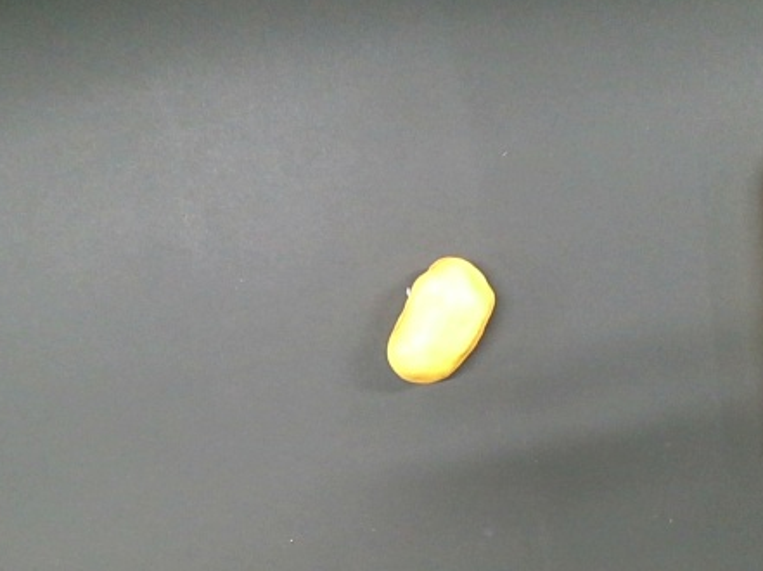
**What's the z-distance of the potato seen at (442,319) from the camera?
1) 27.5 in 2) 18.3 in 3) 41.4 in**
2

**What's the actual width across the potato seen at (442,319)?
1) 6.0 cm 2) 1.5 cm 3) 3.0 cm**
1

